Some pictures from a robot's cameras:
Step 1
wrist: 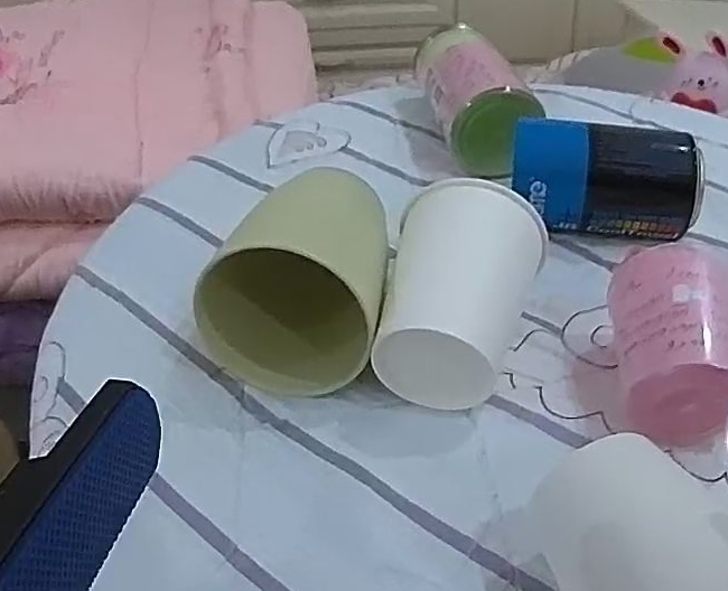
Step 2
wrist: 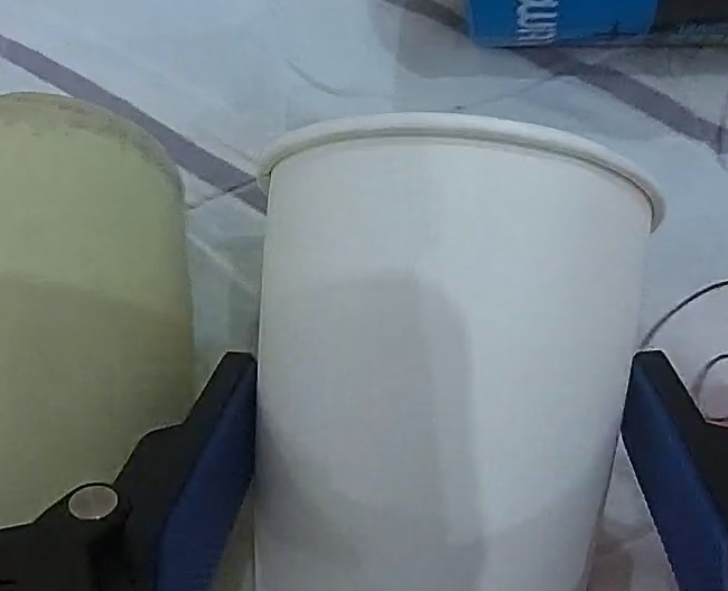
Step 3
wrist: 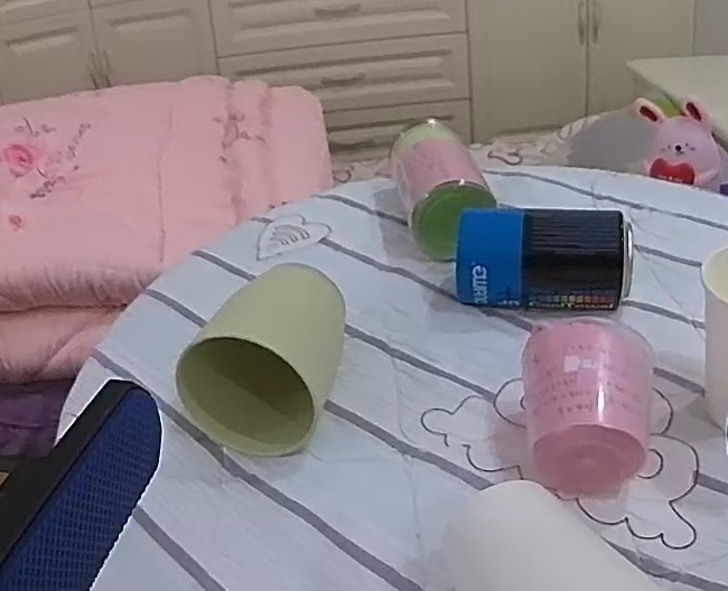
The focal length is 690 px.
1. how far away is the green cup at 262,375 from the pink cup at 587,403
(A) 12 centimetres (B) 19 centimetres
(B) 19 centimetres
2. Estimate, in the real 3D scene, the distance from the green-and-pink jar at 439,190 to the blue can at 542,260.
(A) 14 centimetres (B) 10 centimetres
(B) 10 centimetres
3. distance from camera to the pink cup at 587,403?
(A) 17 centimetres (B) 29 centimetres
(B) 29 centimetres
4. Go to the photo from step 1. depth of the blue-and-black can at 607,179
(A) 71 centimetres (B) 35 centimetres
(B) 35 centimetres
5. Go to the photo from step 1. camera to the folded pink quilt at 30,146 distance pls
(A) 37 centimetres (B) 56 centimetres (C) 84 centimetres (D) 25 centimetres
(C) 84 centimetres
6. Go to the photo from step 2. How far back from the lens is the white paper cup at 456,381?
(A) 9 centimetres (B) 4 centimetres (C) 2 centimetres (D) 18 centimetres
(A) 9 centimetres
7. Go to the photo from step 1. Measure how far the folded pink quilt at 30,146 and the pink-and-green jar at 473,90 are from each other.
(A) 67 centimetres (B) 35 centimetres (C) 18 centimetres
(A) 67 centimetres
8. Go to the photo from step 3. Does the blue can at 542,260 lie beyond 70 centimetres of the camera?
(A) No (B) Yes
(A) No
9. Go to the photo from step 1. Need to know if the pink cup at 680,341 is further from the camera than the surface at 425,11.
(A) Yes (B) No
(B) No
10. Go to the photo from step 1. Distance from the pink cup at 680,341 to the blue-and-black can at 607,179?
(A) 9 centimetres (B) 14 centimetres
(B) 14 centimetres
